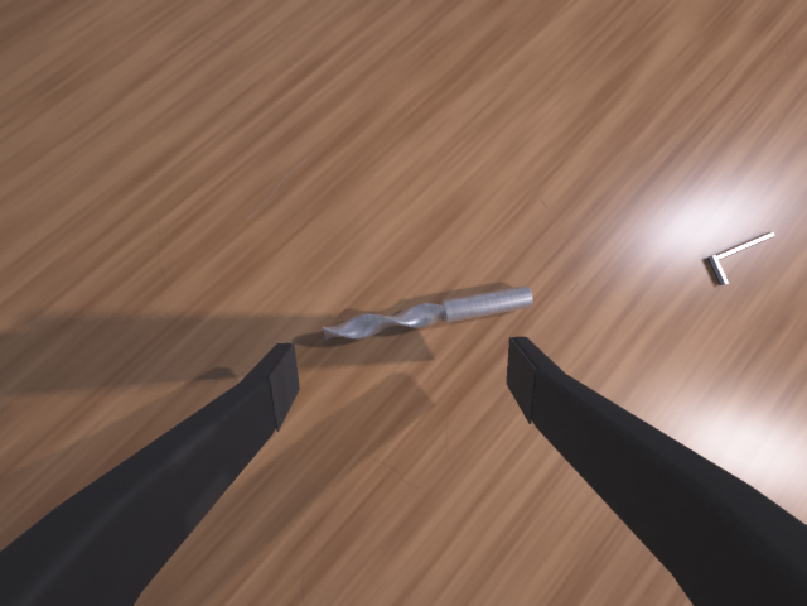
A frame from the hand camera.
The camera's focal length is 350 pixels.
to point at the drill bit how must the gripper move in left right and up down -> 1.5 cm to the right; 1.3 cm up.
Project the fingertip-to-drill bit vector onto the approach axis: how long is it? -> 2.2 cm.
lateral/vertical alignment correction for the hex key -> 17.2 cm to the right; 3.4 cm up.
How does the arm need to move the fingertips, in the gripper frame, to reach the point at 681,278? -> 14.4 cm to the right; 2.2 cm up; 5.1 cm forward.
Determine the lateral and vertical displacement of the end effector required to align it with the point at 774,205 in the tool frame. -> 20.5 cm to the right; 5.7 cm up.
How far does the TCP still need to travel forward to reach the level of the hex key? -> 5.6 cm.
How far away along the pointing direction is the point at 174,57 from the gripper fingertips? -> 6.6 cm.
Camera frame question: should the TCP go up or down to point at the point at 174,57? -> Up.
